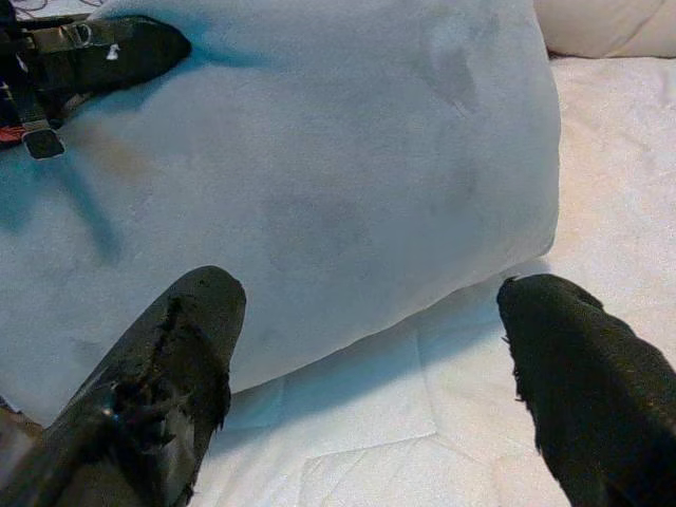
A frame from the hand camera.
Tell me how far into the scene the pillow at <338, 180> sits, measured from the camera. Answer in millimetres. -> Depth: 236 millimetres.
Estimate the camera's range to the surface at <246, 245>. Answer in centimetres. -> 23.3 centimetres or so.
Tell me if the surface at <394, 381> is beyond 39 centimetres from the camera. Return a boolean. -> false
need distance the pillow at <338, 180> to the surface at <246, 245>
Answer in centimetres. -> Approximately 6.2 centimetres.
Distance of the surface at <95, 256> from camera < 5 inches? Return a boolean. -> false
